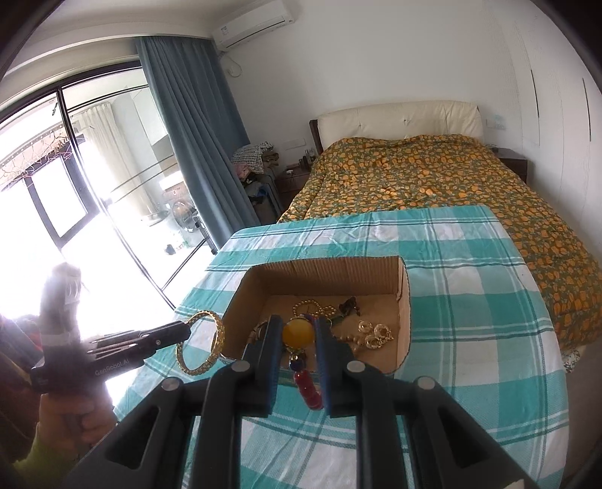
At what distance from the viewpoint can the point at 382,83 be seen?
62.85 inches

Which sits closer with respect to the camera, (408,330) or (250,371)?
(250,371)

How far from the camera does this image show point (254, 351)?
9.0 cm

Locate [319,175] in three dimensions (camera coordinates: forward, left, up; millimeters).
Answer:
(1897, -196, 732)

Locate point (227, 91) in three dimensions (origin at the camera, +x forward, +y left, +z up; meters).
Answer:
(2.002, 0.778, 1.888)

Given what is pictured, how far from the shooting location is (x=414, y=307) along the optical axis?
0.36 metres

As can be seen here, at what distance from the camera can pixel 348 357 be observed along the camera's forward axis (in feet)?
0.28

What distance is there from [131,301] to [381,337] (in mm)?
2748

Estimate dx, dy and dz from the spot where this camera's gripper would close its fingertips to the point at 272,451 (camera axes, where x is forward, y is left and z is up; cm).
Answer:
(11.5, 3.6, -23.4)

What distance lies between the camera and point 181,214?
234.2 cm

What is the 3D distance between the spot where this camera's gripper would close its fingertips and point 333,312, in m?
0.29

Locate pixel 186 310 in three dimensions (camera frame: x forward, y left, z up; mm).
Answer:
(564, 299, -134)

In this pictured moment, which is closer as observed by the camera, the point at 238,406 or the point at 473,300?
the point at 238,406

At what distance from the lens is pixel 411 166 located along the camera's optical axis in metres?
1.54

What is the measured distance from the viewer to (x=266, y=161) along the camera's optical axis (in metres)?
2.28

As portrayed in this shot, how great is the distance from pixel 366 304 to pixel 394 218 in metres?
0.32

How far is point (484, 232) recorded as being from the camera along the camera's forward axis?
430 millimetres

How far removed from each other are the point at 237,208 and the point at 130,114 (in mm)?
2137

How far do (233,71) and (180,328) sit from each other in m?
2.79

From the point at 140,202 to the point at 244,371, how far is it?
11.038 feet

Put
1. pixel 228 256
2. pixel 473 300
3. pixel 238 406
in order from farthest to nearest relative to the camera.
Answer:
pixel 228 256 → pixel 473 300 → pixel 238 406

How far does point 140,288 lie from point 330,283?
2.55 metres

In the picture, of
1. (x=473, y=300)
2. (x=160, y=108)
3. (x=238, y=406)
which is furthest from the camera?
(x=160, y=108)

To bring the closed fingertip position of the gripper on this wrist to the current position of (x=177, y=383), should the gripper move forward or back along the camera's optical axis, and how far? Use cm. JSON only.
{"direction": "back", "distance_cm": 6.4}

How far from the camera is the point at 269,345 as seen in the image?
9.1 cm

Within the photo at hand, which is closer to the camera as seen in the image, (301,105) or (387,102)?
(387,102)

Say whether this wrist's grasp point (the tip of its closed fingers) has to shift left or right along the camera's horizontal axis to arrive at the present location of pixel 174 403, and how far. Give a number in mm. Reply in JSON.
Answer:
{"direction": "left", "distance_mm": 41}
